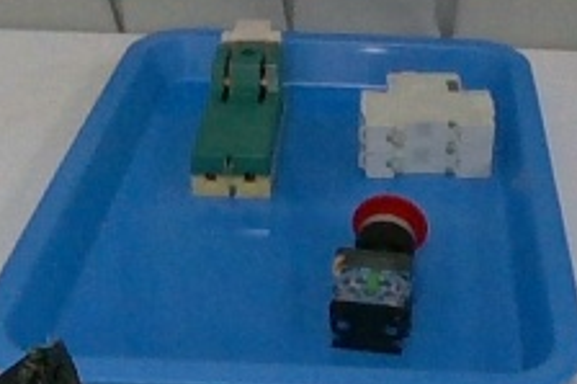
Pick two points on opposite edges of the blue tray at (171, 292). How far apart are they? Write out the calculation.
Physical size ≈ 26.0 cm
Edges: (40, 203), (562, 228)
Apparent size = √((562 − 40)² + (228 − 203)²) = 523 px
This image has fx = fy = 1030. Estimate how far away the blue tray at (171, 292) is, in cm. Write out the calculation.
Depth = focal length × physical size ÷ apparent size = 1030 × 26.0 ÷ 523 = 51.2 cm
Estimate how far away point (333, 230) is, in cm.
55.1
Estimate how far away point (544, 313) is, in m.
0.46
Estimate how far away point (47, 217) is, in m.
0.50
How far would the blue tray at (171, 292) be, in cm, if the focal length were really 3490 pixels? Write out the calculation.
Depth = focal length × physical size ÷ apparent size = 3490 × 26.0 ÷ 523 = 173.5 cm
